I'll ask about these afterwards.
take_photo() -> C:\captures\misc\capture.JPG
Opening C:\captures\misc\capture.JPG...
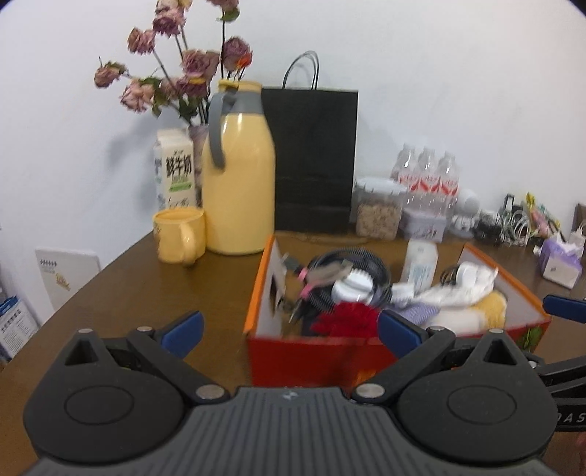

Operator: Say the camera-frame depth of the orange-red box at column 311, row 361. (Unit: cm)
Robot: The camera is 19.1 cm from the orange-red box at column 311, row 361.
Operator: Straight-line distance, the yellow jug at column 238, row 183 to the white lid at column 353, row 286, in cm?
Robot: The distance is about 27.9 cm.
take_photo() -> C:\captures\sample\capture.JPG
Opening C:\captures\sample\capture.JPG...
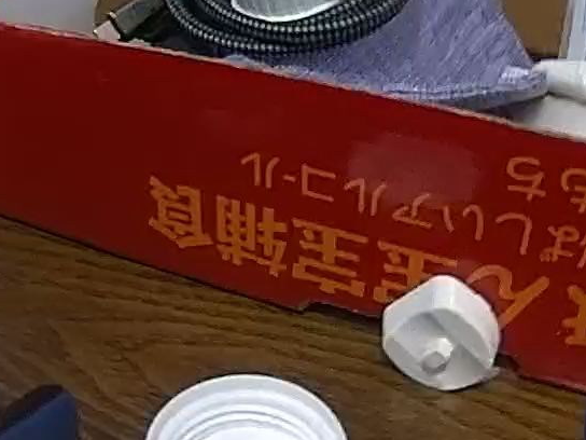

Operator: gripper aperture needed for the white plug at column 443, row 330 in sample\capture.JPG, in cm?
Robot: Maybe 2.8 cm.
